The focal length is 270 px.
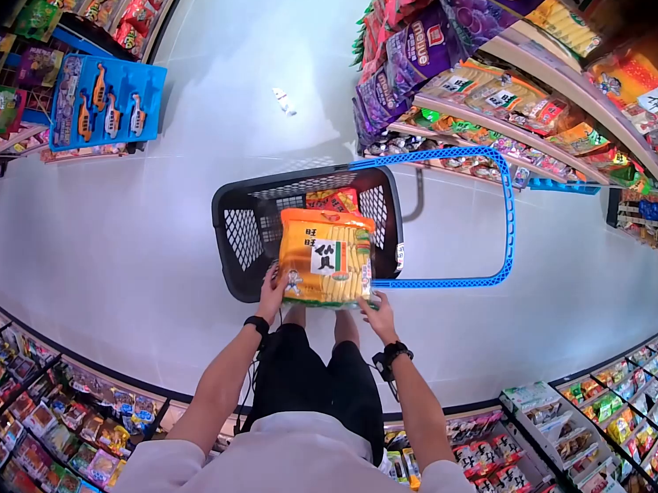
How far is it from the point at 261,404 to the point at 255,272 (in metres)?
0.575

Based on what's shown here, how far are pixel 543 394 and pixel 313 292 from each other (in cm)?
194.0

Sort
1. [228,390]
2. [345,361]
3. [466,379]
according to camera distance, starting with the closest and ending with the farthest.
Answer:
[228,390] → [345,361] → [466,379]

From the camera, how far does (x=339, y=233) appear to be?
30.39 inches

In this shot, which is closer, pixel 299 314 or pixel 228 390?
pixel 228 390

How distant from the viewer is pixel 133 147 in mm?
1134

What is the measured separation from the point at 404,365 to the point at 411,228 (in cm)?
92.0

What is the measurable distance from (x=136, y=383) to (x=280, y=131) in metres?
1.760

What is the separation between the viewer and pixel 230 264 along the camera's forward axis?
83.4 cm

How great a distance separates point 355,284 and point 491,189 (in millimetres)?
966

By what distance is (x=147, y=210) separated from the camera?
1.212 m

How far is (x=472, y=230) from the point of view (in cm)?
119.0

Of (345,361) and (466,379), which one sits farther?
(466,379)

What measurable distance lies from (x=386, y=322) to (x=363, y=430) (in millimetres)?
244

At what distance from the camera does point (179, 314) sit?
1.362m

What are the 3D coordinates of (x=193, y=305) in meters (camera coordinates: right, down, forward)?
(-0.769, 0.329, 1.368)

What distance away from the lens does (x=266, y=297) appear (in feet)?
1.952

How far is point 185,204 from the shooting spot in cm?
125.5

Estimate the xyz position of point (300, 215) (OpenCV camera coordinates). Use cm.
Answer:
(-8.2, -8.9, 78.6)

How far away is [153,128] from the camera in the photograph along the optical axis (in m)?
1.030

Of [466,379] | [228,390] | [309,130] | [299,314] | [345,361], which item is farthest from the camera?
[466,379]

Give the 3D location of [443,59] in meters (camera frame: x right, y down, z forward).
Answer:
(0.164, -0.280, 0.304)
